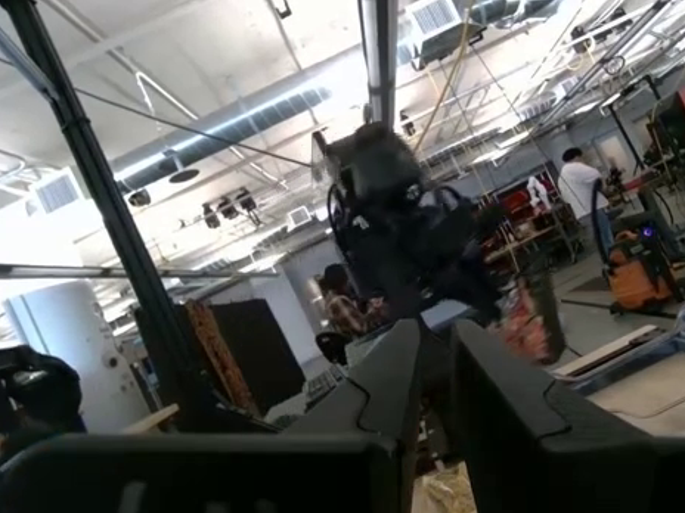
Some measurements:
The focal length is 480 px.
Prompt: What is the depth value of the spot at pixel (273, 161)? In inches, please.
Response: 189 in

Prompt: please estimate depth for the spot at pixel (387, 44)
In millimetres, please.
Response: 2693 mm

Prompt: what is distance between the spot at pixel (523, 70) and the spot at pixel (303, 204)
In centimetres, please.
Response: 272 cm

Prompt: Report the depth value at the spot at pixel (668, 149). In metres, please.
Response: 4.49 m

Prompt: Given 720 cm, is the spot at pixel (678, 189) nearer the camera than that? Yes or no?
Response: yes

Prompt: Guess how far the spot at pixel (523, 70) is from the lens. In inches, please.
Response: 192 in

